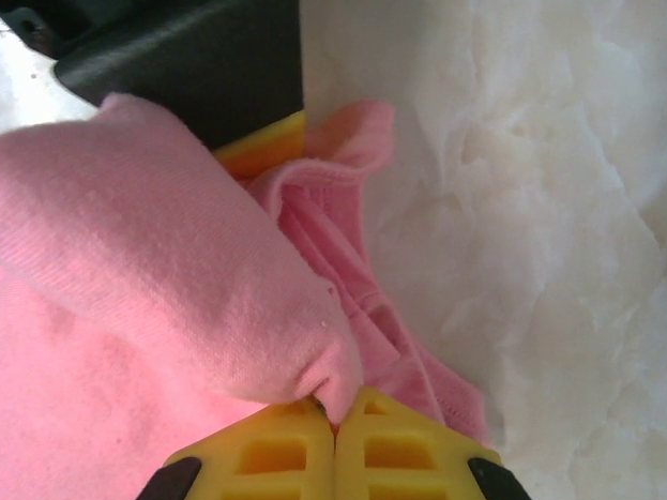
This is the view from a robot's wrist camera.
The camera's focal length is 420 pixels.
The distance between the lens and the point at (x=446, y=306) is 7 inches.
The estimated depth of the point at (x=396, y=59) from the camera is 6 inches.
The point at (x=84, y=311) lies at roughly 3 inches from the camera.
